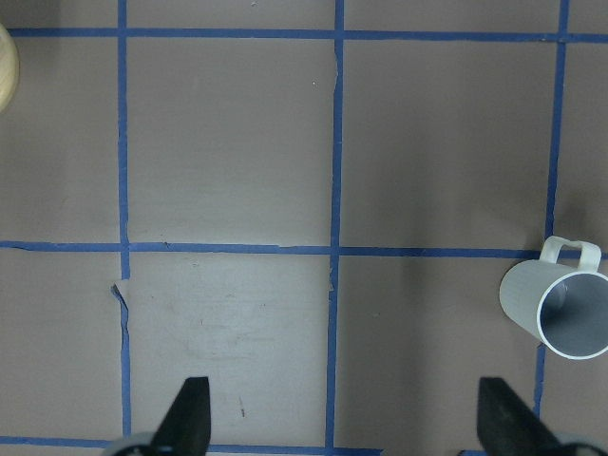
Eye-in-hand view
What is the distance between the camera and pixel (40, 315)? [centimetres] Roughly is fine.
52cm.
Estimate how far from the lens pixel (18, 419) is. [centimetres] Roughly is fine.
53cm.
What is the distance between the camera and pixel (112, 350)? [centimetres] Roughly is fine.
52cm.
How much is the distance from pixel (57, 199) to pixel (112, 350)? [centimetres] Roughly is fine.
19cm.
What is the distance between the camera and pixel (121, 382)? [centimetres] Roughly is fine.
52cm.
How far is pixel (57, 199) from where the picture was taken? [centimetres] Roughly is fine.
50cm.
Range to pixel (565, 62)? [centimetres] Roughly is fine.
48cm.
